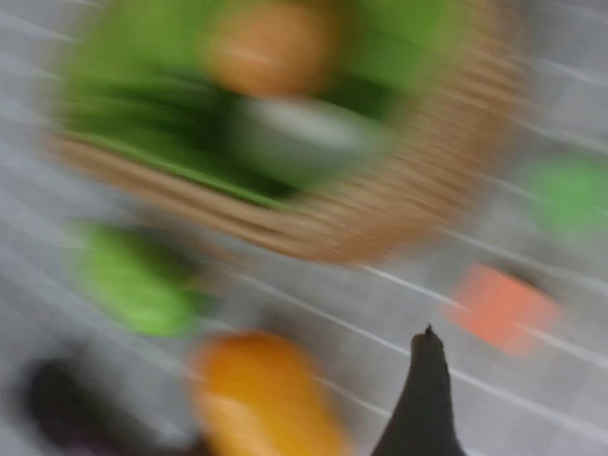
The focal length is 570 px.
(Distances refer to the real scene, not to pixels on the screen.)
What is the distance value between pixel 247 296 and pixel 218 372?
0.263 feet

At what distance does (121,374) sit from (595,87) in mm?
393

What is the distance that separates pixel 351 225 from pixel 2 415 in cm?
39.9

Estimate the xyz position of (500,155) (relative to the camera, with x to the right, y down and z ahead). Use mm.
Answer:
(122, -45, 351)

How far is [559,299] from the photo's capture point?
1.041 feet

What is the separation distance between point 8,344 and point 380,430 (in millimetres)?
353

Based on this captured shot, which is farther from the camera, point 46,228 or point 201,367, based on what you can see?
point 46,228

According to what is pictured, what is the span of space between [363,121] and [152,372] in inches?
9.77

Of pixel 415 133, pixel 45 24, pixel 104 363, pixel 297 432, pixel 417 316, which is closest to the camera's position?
pixel 415 133

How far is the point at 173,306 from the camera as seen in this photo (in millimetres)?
405

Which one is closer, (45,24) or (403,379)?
(403,379)

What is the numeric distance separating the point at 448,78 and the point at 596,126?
0.129 m

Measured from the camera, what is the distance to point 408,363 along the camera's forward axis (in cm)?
35.3

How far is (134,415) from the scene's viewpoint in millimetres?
445

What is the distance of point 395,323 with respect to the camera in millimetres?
362

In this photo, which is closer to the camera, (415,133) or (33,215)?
(415,133)

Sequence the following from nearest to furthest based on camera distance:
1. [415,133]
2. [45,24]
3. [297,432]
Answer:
[415,133]
[297,432]
[45,24]

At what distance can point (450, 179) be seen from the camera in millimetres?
313

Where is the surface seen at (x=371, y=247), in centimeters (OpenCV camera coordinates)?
(4.0, 1.2, 33.6)

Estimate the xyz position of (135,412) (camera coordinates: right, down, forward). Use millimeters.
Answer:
(-126, 139, 445)

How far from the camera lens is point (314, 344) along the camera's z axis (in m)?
0.387

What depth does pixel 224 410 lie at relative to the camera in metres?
0.341

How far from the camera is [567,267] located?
0.319 m
